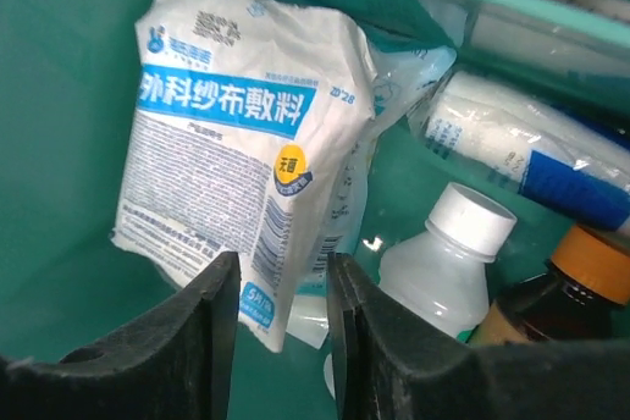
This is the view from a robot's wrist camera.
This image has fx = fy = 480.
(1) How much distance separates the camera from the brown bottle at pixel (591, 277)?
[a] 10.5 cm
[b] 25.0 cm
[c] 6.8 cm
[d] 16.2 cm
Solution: [d]
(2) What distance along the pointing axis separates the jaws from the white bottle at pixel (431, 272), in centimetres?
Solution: 1.1 cm
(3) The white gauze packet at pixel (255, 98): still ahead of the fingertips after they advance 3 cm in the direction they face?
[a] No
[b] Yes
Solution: [b]
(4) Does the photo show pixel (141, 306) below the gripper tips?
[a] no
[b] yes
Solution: [b]
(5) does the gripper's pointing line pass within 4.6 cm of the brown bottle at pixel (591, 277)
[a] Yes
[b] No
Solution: [b]
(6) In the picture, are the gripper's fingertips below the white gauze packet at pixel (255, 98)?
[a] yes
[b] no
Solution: [a]
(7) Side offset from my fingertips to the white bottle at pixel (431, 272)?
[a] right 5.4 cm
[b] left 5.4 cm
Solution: [a]
